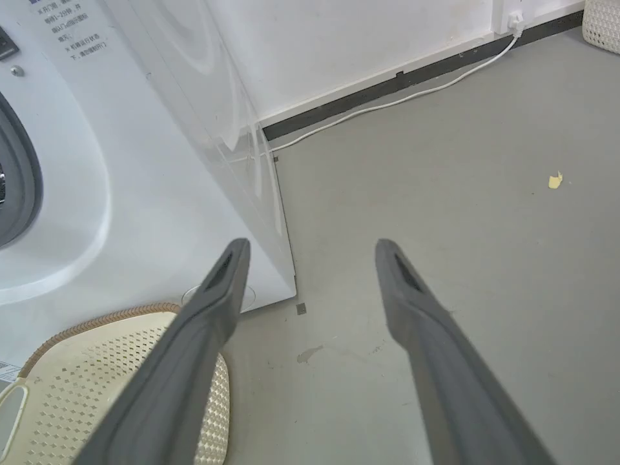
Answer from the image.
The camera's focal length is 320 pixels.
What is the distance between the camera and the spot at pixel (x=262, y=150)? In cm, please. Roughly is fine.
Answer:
75 cm
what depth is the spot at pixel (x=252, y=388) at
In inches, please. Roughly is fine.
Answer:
20 in
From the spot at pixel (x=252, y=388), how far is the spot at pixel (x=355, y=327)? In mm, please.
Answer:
189 mm
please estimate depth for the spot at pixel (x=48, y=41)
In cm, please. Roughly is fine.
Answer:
22 cm
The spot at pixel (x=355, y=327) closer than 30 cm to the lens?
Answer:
no
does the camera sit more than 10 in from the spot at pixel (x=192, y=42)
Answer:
yes
